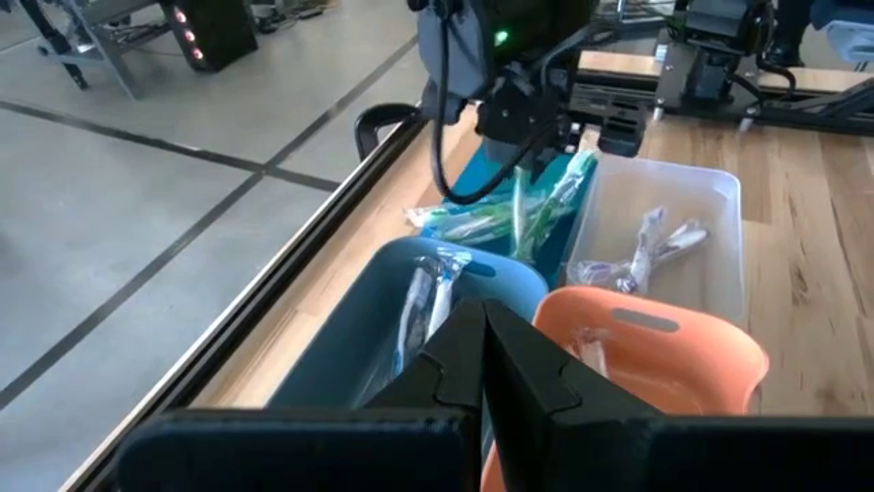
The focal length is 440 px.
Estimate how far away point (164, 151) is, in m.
2.409
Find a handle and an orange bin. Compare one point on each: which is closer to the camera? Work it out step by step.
Handle: pixel (384, 115), depth ≈ 62.2 cm
Orange bin: pixel (684, 360), depth ≈ 32.2 cm
Depths: 32.2 < 62.2
Closer to the camera: orange bin
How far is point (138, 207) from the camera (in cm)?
205.5
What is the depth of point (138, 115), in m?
2.765
